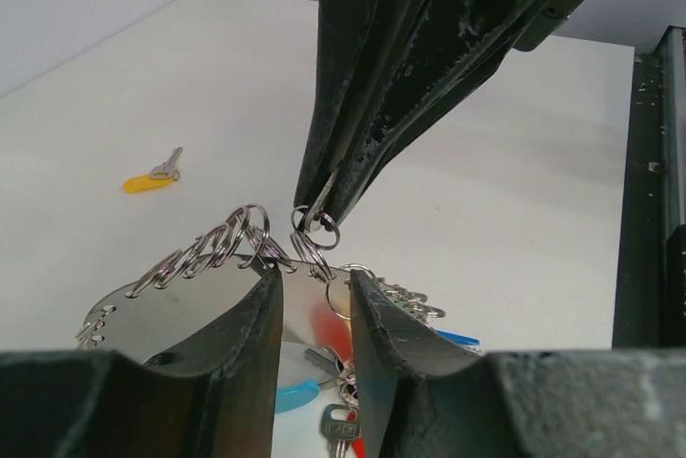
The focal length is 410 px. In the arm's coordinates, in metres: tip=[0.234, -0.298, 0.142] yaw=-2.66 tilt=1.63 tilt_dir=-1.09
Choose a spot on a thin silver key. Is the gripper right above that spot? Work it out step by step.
Thin silver key: at (339, 429)
Spot straight below the gripper: (315, 280)
Gap right in the image ~ 0.004 m
Gap up in the image ~ -0.012 m
Image right, in the arm's axes = (cos(yaw), sin(yaw)) = (cos(-2.66), sin(-2.66)) = (-0.886, -0.463)
Image up, in the arm's axes = (-sin(yaw), cos(yaw)) = (0.463, -0.886)
Move = gap right * image right + gap up * image up = 0.004 * (-0.886, -0.463) + (-0.012) * (0.463, -0.886) = (-0.009, 0.009) m
Goal = tip + move = (0.234, -0.298) + (-0.009, 0.009) = (0.225, -0.289) m
Distance to move = sqrt((-0.009)**2 + 0.009**2) = 0.013 m
Lined up (within 0.02 m)? 0.013 < 0.02, so yes
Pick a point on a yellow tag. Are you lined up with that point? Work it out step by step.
Yellow tag: at (140, 183)
Spot straight below the gripper: (315, 280)
Gap right in the image ~ -0.177 m
Gap up in the image ~ 0.209 m
Image right, in the arm's axes = (cos(yaw), sin(yaw)) = (cos(-2.66), sin(-2.66)) = (-0.886, -0.463)
Image up, in the arm's axes = (-sin(yaw), cos(yaw)) = (0.463, -0.886)
Move = gap right * image right + gap up * image up = -0.177 * (-0.886, -0.463) + 0.209 * (0.463, -0.886) = (0.254, -0.103) m
Goal = tip + move = (0.234, -0.298) + (0.254, -0.103) = (0.488, -0.401) m
Distance to move = sqrt(0.254**2 + (-0.103)**2) = 0.274 m
Lined up (within 0.02 m)? 0.274 >= 0.02, so no
